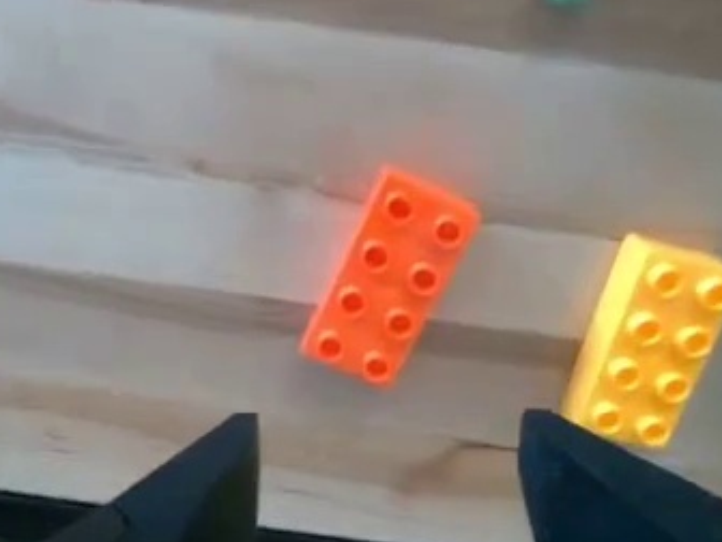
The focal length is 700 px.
Q1. A hand sweeping in sideways from the left side of the frame would come level with which one first, the yellow block at (656, 340) or the red block at (387, 278)?
A1. The red block

Q2. If the image were spun half a turn in its own plane, would the yellow block at (656, 340) lie to the right or left of the red block at (387, 278)?
A2. Left

